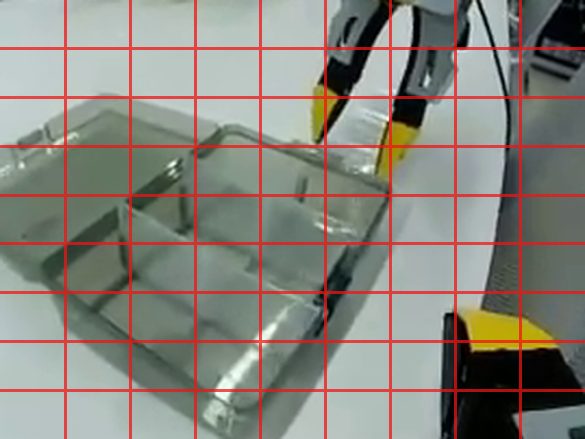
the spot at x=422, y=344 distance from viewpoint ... 9.5 inches
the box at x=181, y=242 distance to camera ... 8.1 inches
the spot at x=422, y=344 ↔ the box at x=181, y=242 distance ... 5.6 inches
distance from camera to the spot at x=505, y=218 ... 13.8 inches
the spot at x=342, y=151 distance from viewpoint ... 14.6 inches
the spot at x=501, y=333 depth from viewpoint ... 4.1 inches
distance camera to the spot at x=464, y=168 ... 14.7 inches
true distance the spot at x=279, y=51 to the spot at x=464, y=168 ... 10.3 inches
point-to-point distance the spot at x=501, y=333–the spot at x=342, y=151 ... 11.0 inches
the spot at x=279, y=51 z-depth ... 20.1 inches
